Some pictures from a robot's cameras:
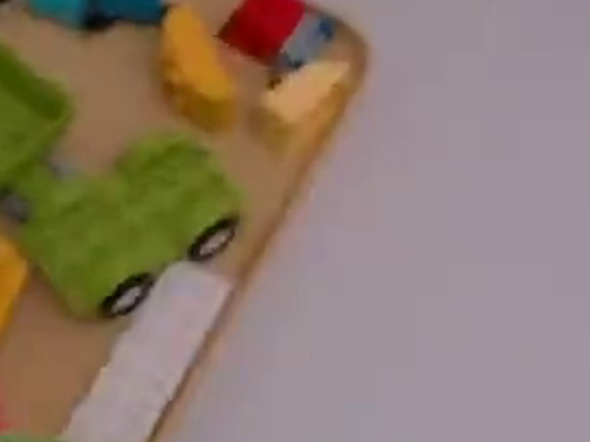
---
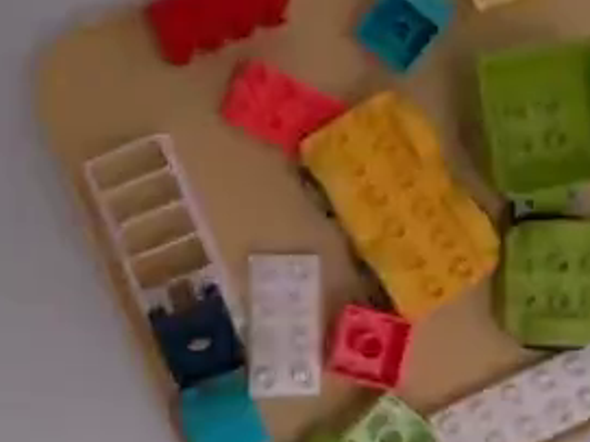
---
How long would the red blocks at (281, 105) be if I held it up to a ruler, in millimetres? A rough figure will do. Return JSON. {"estimate_mm": 46}
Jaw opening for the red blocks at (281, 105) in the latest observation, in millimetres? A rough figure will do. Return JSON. {"estimate_mm": 33}
